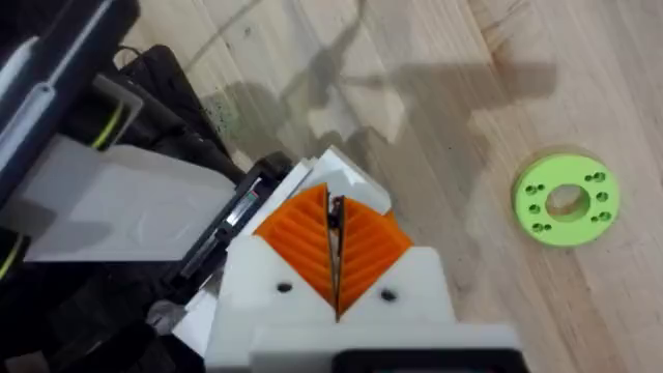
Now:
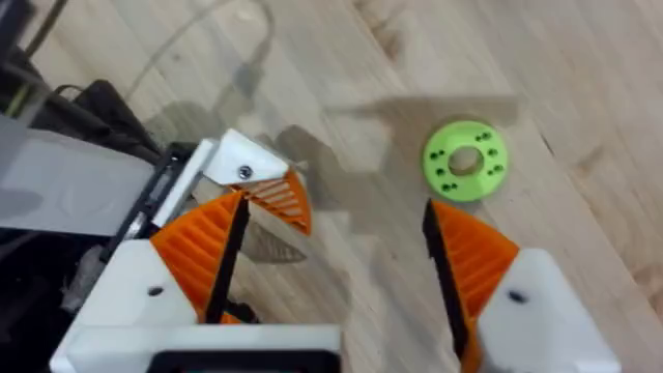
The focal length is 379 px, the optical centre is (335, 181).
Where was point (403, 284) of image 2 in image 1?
[461, 318]
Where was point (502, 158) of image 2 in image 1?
[613, 204]
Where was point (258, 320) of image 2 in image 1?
hidden
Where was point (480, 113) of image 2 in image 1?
[593, 146]
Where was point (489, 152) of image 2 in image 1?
[598, 196]
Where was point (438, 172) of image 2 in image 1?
[531, 208]
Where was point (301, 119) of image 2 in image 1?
[380, 121]
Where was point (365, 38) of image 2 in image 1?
[472, 39]
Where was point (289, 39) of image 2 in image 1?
[381, 28]
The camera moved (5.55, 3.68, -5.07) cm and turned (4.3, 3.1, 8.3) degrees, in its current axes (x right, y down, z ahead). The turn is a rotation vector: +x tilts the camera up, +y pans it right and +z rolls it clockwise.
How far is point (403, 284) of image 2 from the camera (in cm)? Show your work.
Same point in image 1: (461, 318)
Lens distortion: small
Without the rotation = (461, 318) rotated by (-4.3, -3.1, -8.3) degrees = (462, 330)
Parallax in x = 462 - 403 = 59 px
Pixels from centre = 462 - 335 = 127 px
Depth = (focal length * move right - pixels from centre * move ahead) / parallax = (379 * 5.55 - 127 * (-5.07)) / 59 = (2103.45 - (-643.89)) / 59 = 2747.34 / 59 = 46.6 cm
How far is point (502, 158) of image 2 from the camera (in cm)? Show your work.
Same point in image 1: (613, 204)
Lens distortion: small
Without the rotation = (613, 204) rotated by (-4.3, -3.1, -8.3) degrees = (586, 194)
Parallax in x = 586 - 502 = 84 px
Pixels from centre = 586 - 335 = 251 px
Depth = (focal length * move right - pixels from centre * move ahead) / parallax = (379 * 5.55 - 251 * (-5.07)) / 84 = (2103.45 - (-1272.57)) / 84 = 3376.02 / 84 = 40.2 cm
